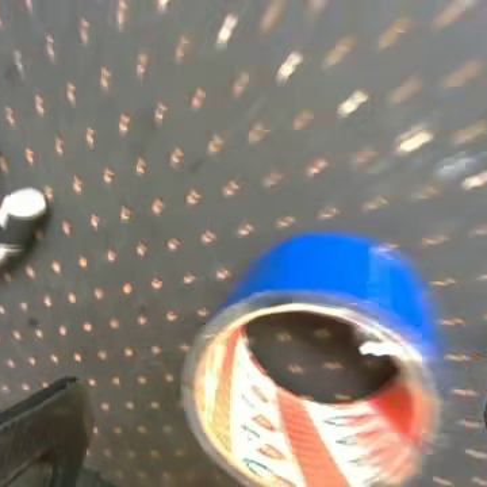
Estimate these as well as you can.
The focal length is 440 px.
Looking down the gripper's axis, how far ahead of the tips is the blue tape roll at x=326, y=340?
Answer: 8.1 cm
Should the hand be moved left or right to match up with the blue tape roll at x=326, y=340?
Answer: right
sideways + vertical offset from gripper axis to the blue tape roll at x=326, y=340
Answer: right by 1.5 cm, down by 5.6 cm
